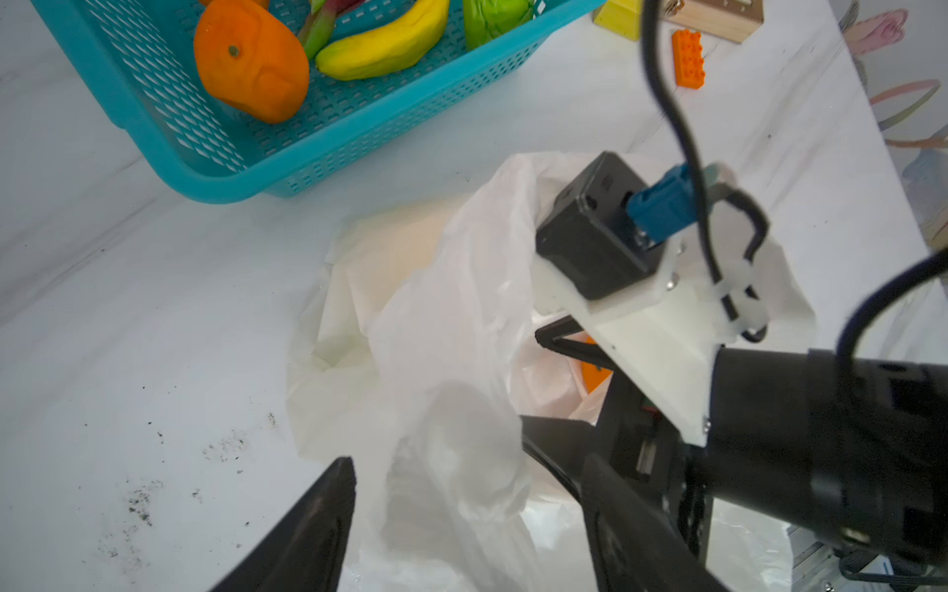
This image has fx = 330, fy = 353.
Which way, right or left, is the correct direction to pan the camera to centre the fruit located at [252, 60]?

Left

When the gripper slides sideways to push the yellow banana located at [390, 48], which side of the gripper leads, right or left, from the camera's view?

Left

